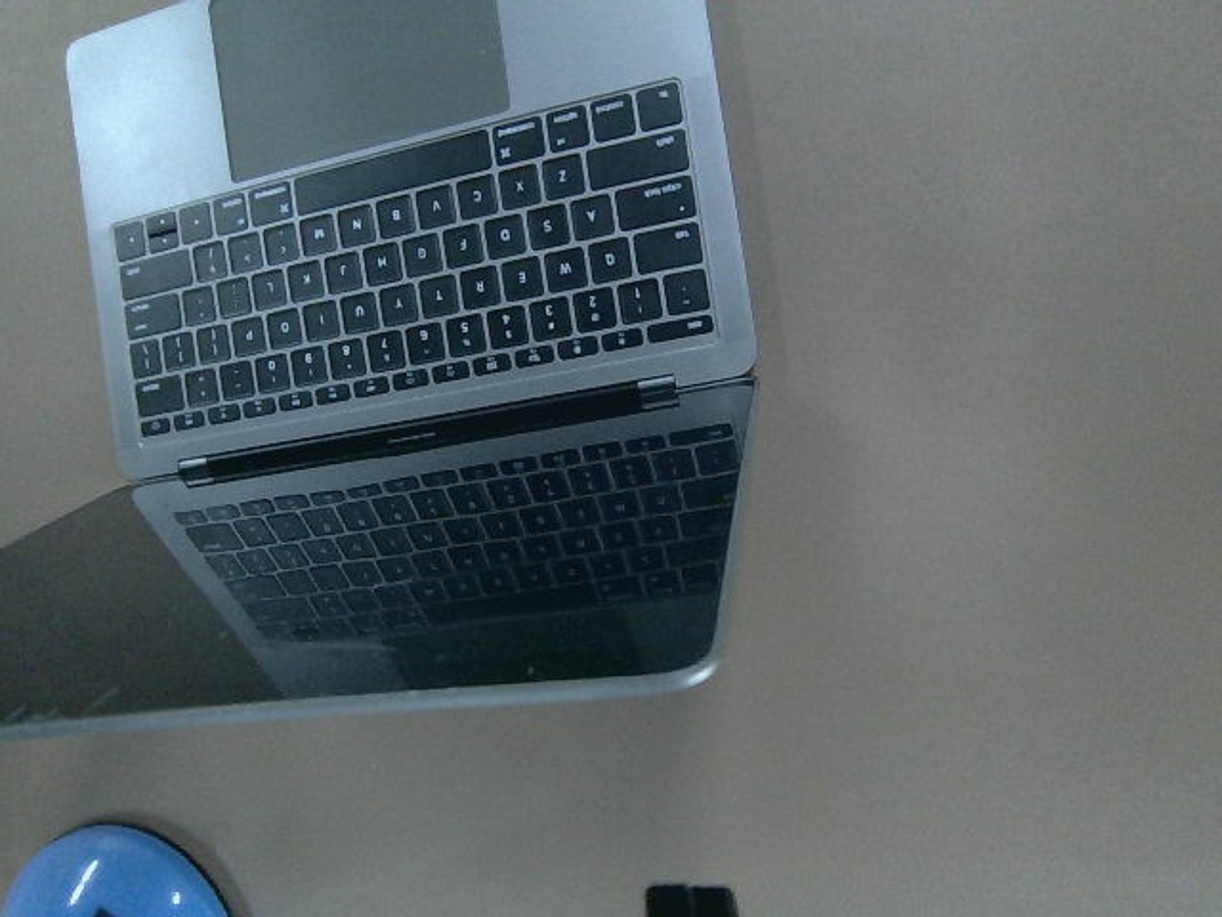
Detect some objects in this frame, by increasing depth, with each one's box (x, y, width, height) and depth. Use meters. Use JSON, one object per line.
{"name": "silver laptop", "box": [67, 0, 687, 485], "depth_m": 0.392}
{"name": "blue round object", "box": [0, 825, 227, 92], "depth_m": 0.426}

